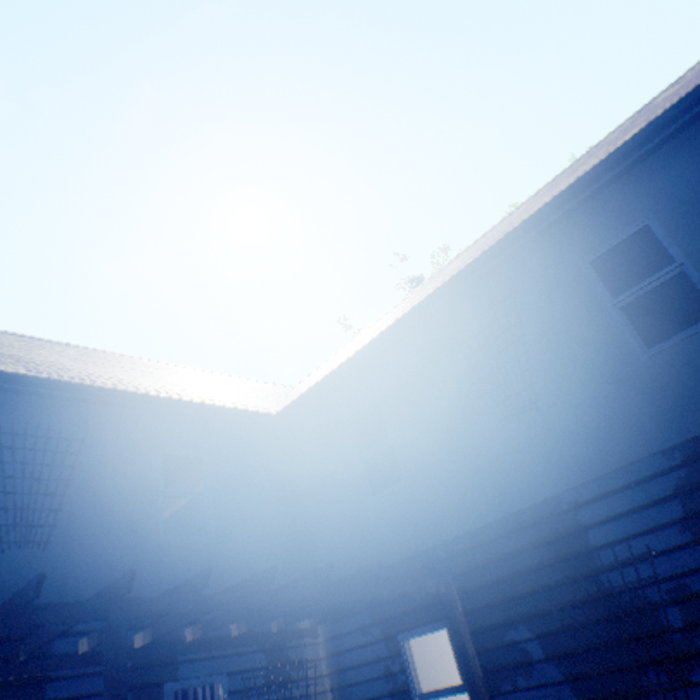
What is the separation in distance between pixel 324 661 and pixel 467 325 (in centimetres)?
619

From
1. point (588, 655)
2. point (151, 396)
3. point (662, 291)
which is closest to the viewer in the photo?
point (588, 655)

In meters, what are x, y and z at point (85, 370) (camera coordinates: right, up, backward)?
(-5.35, -0.39, -10.76)

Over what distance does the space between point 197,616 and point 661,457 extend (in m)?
5.78

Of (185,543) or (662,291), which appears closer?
(185,543)

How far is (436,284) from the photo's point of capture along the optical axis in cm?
1089

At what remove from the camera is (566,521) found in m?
7.44

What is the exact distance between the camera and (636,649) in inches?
263

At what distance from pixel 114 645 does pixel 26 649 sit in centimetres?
277

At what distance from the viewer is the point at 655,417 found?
22.6 ft

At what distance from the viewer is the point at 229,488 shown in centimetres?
1046

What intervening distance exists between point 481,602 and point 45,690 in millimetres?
5745

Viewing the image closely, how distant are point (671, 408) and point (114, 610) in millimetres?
6249

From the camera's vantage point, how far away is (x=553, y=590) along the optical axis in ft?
24.4

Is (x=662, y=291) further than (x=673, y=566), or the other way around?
(x=662, y=291)

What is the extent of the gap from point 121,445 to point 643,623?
7698 millimetres

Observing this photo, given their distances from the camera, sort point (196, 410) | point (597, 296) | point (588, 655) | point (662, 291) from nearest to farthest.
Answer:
point (588, 655) → point (597, 296) → point (196, 410) → point (662, 291)

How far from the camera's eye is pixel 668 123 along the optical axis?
692 cm

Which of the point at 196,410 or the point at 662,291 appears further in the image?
the point at 662,291

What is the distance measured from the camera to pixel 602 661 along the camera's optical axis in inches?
272

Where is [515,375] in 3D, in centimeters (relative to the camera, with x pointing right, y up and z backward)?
(231, -32, -824)

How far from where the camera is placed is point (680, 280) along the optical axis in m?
14.7

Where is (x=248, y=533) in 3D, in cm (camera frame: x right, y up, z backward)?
(-190, -325, -1028)
